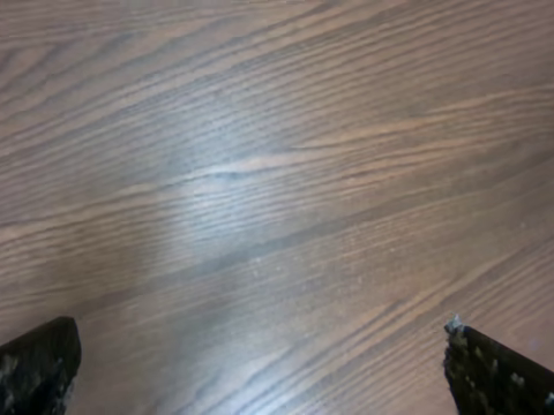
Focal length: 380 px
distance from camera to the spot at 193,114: 308 millimetres
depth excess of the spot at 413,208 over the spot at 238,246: 48 millimetres
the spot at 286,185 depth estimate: 328 millimetres
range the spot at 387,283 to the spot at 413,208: 77 millimetres
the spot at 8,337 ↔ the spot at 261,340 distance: 190 millimetres
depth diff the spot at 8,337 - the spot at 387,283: -87 millimetres
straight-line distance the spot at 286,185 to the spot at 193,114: 98 millimetres
